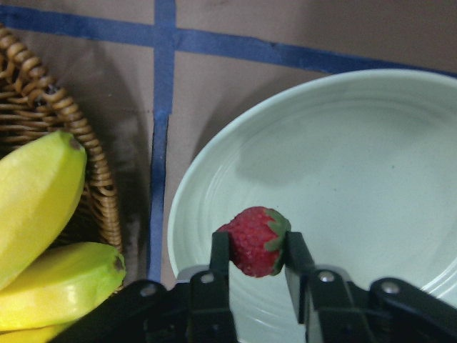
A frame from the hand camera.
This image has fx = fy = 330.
[request] Which way across the photo must the basket at (x=37, y=107) be dragged so that it reaches the strawberry at (x=258, y=230)? Answer right or left.
[reply] right
[request] Does the plate at (x=350, y=153) need moving right or left to be centred horizontally in the frame?
[reply] left
[request] The basket at (x=37, y=107) stays where it is. Does the strawberry at (x=258, y=230) need to move up or down in the image to get there?
[reply] up
[request] Assuming the strawberry at (x=258, y=230) stays put, should the plate at (x=350, y=153) be carried down or up in the picture to reach it?
[reply] down
[request] Do you think the strawberry at (x=258, y=230) is too wide for the gripper fingers if they open to 1.9 inches?
[reply] no
